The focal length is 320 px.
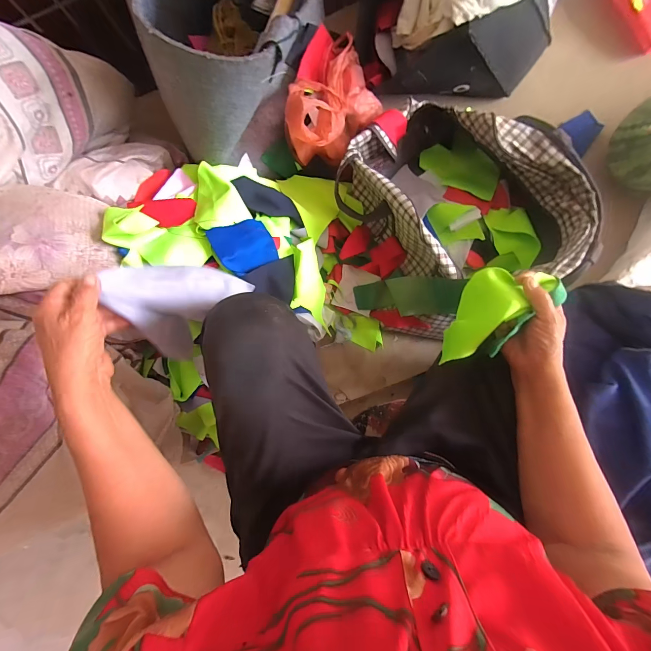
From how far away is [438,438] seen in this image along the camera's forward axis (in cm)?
39.9

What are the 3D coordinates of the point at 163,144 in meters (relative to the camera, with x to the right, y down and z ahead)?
(-0.322, -0.360, 0.638)

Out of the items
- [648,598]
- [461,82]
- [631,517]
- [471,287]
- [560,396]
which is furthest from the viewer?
[461,82]

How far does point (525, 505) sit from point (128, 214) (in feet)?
2.259

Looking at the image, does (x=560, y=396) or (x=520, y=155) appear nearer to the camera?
(x=560, y=396)

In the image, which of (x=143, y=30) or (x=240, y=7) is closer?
(x=143, y=30)

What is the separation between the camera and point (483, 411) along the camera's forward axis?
0.420 m

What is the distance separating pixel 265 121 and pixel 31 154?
0.415 m

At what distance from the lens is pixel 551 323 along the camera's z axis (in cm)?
37.2

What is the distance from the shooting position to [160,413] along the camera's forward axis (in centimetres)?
53.6

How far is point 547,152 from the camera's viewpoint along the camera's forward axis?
551mm

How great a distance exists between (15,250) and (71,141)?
0.811 feet

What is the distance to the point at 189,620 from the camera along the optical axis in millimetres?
191

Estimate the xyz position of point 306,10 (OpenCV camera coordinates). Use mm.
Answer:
(-36, -603, 614)

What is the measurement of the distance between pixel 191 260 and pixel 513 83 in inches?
30.70

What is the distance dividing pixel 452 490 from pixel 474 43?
2.349ft

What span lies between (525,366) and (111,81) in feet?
2.724

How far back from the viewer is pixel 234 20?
599 mm

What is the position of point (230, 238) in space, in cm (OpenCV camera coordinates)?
(-16.7, -15.2, 56.3)

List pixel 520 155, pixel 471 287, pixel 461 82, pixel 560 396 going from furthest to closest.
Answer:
pixel 461 82 → pixel 520 155 → pixel 471 287 → pixel 560 396

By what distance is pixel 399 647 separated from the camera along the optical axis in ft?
0.511

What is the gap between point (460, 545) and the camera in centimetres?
22.7
